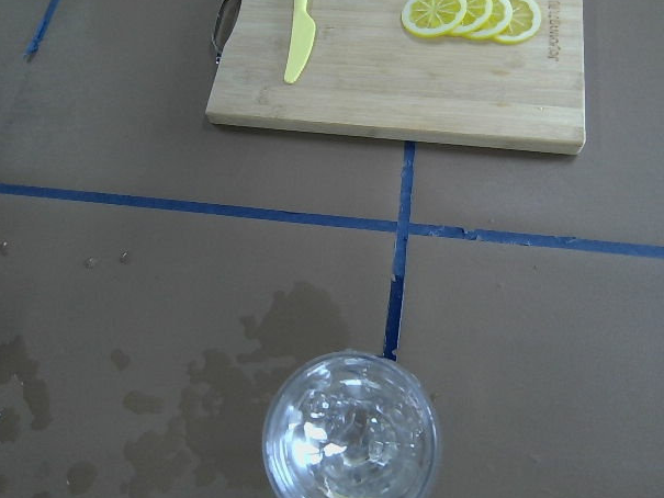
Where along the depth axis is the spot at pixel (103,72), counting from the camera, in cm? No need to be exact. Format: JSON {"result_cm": 51}
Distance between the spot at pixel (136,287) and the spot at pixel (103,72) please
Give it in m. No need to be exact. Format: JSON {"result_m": 0.24}
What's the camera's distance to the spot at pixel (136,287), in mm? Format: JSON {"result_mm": 425}
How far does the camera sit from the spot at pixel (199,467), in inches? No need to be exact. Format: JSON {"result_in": 15}
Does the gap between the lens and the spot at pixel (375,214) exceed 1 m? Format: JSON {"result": false}
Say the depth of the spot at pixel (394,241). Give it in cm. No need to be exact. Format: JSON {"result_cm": 42}
